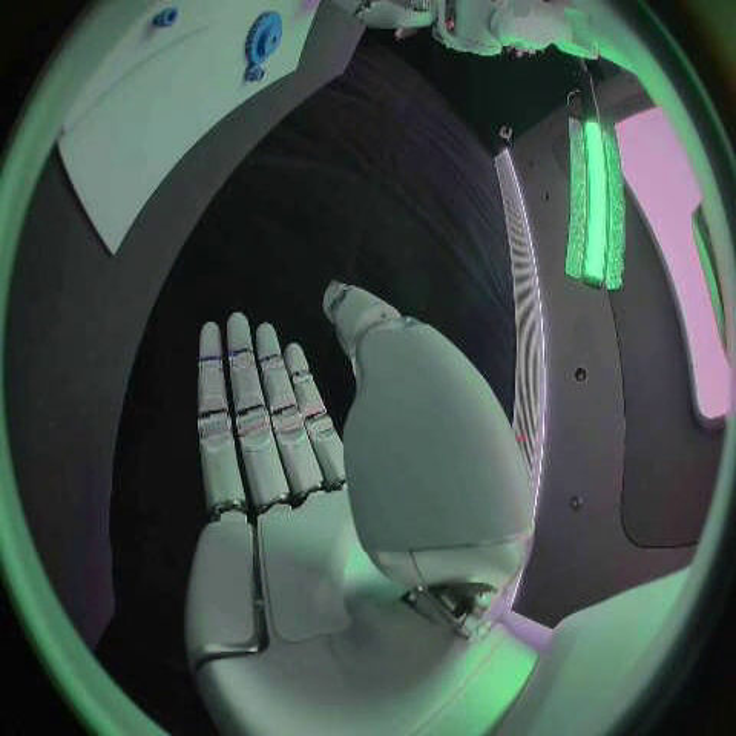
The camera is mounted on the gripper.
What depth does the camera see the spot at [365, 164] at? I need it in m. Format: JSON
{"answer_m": 0.754}
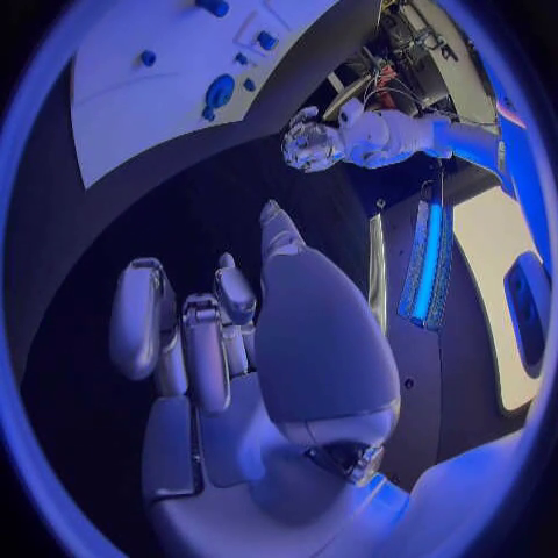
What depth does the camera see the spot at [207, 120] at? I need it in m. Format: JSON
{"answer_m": 0.238}
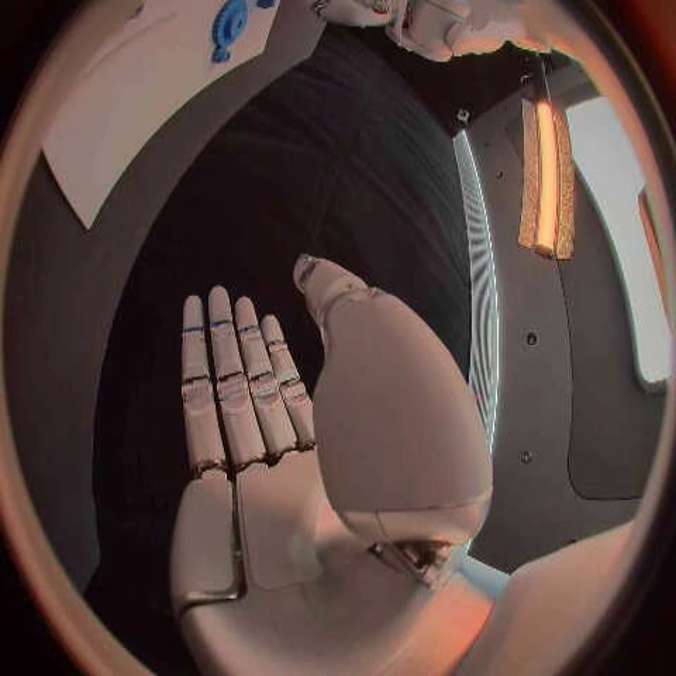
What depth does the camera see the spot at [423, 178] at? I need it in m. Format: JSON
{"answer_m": 1.019}
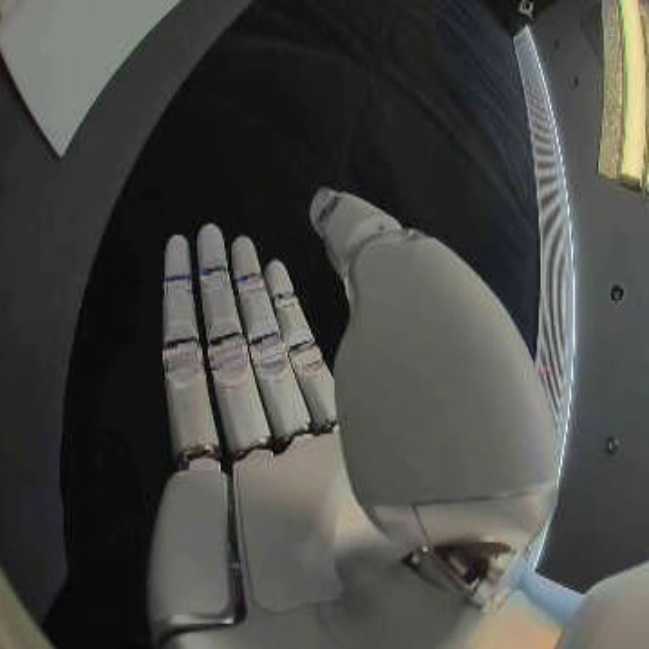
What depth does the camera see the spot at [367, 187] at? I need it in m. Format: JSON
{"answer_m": 0.674}
